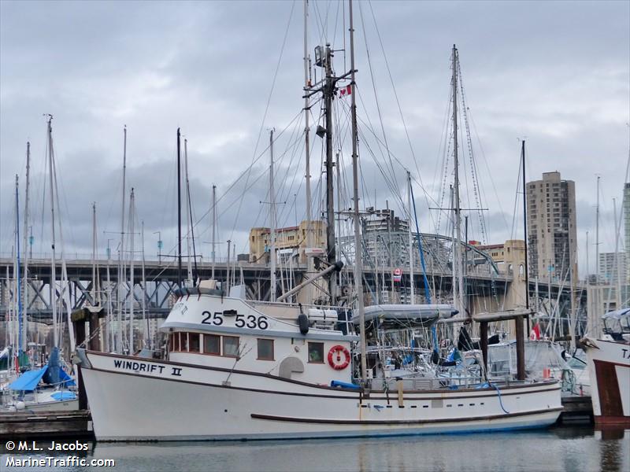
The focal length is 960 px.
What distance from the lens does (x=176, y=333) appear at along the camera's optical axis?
3275 centimetres

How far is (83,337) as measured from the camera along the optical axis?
119ft

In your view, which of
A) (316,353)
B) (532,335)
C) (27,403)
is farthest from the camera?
(532,335)

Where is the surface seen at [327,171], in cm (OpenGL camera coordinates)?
(47, 251, -3703)

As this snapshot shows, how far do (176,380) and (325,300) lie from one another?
10.4 metres

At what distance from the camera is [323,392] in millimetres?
32438

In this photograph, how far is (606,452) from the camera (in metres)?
31.4

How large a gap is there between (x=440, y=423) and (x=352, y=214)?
817 cm

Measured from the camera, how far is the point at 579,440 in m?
34.5

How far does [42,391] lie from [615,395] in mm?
25651

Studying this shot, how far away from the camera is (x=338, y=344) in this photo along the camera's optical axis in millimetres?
34000

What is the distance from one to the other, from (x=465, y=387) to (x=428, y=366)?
7.52ft

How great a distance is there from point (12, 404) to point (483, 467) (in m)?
20.5

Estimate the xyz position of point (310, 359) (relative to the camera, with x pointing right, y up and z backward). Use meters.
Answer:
(-0.15, -4.30, -33.53)

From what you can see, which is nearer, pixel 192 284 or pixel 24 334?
pixel 192 284

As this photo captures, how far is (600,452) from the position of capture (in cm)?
3145

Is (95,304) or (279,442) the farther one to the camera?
(95,304)

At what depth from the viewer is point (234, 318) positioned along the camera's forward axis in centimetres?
3266

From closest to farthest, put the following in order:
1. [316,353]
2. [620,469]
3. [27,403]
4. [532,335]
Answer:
[620,469] < [316,353] < [27,403] < [532,335]

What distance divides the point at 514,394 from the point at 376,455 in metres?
8.08

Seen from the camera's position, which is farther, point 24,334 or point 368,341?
point 24,334

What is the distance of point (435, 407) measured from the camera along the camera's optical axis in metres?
34.5

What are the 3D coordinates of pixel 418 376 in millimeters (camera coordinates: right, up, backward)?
(3960, -5376, -36719)
